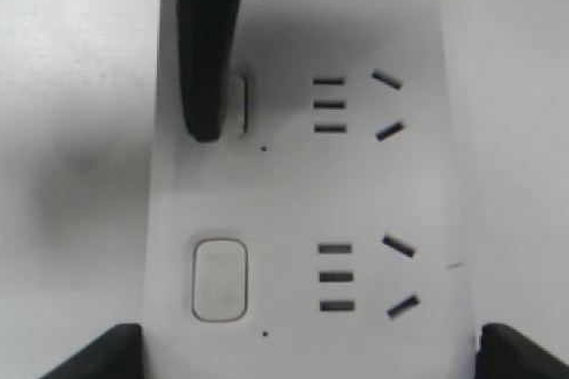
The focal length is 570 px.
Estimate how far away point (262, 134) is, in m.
0.135
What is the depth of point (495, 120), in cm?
17.5
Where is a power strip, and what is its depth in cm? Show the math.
Pixel: (308, 314)
Edges: (150, 212), (459, 212)
Size in pixels = 459 − 150 = 309 px
Actual size ≈ 7.1 cm
Depth = focal length × actual size / size in pixels = 570 × 7.1 / 309 = 13.1 cm
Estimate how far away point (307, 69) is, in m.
0.141
